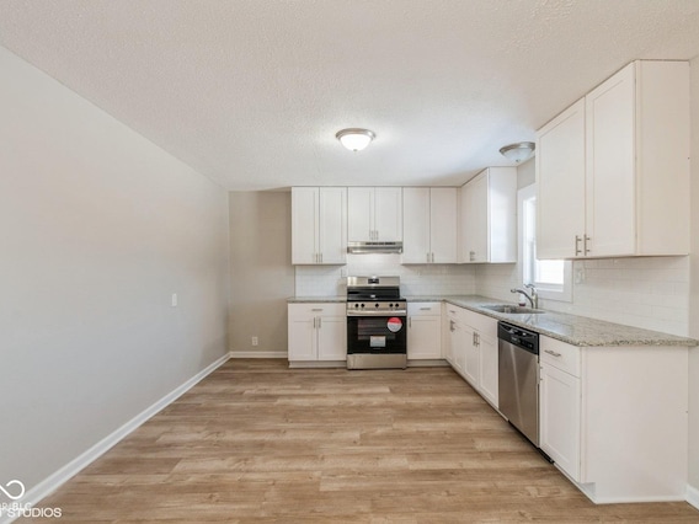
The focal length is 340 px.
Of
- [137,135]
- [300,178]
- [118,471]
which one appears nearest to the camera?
[118,471]

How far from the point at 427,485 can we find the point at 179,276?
120 inches

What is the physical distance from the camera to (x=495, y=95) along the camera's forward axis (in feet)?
7.42

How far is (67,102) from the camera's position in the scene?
7.29 ft

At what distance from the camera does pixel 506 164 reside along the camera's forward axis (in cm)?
387

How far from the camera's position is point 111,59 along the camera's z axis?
1897 mm

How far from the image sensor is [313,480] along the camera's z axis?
219 cm

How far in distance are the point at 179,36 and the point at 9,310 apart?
5.60 ft

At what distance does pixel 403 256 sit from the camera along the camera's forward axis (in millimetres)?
4921

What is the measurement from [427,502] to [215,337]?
3.53 metres

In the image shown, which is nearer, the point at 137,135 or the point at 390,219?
the point at 137,135

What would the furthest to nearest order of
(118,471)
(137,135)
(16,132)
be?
1. (137,135)
2. (118,471)
3. (16,132)

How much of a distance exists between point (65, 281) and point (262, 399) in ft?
6.90

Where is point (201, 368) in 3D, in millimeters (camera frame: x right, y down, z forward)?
(-1829, 1316, 4174)

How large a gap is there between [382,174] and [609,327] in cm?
283

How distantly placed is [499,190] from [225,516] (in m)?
3.96

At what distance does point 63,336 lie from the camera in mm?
2170

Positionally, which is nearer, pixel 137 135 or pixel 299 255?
pixel 137 135

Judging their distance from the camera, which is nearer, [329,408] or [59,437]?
[59,437]

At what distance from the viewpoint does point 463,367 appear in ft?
13.0

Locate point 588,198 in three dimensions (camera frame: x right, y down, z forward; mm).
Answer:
(1611, -426, 2241)

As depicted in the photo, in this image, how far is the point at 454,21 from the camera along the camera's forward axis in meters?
1.58

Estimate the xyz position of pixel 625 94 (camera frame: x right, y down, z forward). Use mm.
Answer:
(1630, -990, 1962)
